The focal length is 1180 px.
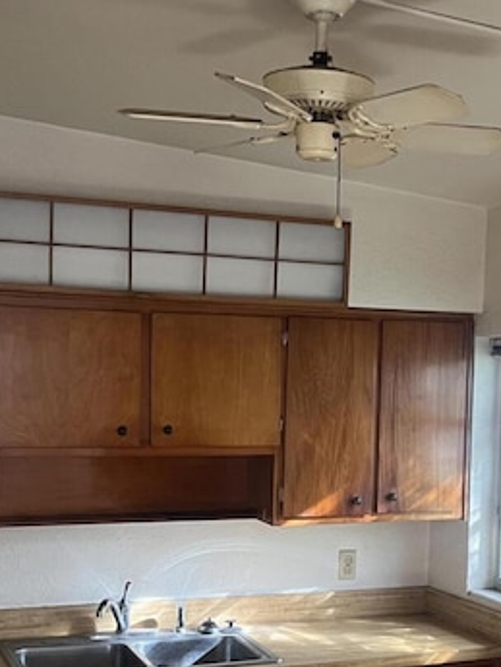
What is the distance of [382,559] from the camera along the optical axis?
4610 mm

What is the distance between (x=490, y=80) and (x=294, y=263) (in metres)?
1.36

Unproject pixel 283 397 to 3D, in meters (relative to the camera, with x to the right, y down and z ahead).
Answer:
(0.12, 0.22, 4.10)

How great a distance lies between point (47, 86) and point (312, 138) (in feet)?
4.59

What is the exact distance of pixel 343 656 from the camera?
3.94 meters

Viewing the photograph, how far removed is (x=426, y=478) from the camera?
4.30 metres

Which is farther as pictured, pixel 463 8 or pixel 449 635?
pixel 449 635

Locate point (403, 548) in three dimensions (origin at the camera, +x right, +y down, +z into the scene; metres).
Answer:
(0.61, 0.86, 4.65)

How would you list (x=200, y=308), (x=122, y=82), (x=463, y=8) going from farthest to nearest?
1. (x=200, y=308)
2. (x=122, y=82)
3. (x=463, y=8)

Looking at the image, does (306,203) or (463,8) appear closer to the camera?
(463,8)

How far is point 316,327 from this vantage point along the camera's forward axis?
13.7ft

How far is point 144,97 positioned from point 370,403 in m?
1.37

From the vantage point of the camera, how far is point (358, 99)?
7.81 ft

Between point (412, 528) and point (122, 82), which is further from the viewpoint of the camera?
point (412, 528)

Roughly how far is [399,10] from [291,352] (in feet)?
5.75

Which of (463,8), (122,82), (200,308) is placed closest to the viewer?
(463,8)

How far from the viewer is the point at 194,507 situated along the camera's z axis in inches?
171

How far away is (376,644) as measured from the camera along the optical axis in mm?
4100

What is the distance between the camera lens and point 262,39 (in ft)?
9.50

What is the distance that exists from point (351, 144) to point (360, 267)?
5.54 feet

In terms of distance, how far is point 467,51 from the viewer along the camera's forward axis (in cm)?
276

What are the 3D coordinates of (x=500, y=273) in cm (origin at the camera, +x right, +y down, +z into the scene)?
(91, -22, 428)

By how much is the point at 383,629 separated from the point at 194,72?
2214 millimetres
